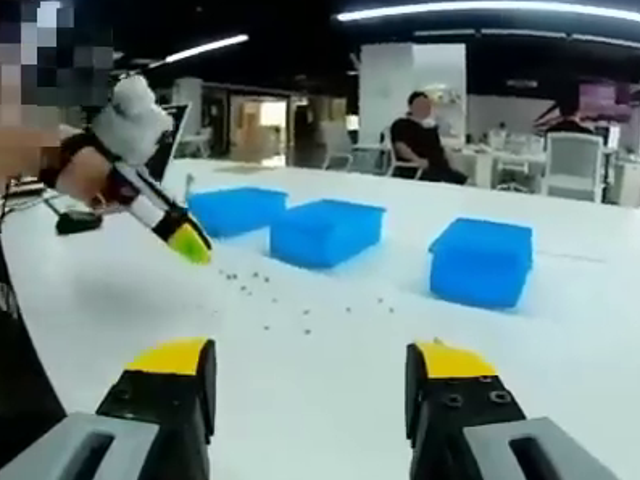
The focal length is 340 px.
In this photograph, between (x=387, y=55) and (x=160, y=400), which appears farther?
(x=387, y=55)

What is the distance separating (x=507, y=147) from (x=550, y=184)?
2.785 meters

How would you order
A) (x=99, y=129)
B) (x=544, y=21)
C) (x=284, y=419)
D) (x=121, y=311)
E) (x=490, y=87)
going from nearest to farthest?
(x=284, y=419) → (x=99, y=129) → (x=121, y=311) → (x=544, y=21) → (x=490, y=87)

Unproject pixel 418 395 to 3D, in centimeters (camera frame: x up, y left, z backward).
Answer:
(-4.7, -2.9, -9.1)

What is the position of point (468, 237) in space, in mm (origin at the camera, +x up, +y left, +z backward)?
(-2, -218, -471)

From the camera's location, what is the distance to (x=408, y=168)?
8.827ft

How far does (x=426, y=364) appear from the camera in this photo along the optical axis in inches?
3.89

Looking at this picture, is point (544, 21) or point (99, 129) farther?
point (544, 21)

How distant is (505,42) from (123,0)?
5231mm

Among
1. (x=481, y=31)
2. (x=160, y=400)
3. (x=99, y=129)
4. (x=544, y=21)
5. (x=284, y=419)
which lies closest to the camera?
(x=160, y=400)

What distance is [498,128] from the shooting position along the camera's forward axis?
4344 mm

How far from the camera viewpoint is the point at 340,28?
157.75 inches

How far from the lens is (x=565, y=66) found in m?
3.544

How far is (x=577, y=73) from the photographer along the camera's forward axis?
3466 mm

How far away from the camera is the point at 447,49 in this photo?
11.536 ft

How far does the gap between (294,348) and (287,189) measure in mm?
742

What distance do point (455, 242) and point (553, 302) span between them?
15.9 cm

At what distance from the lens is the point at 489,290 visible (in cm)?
34.1

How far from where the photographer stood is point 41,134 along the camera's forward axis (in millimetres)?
231

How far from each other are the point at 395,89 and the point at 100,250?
186.33 inches

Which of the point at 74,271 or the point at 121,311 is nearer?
the point at 121,311

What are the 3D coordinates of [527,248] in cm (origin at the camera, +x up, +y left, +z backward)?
(-1.9, -23.6, -33.8)

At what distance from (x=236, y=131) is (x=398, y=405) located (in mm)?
4765
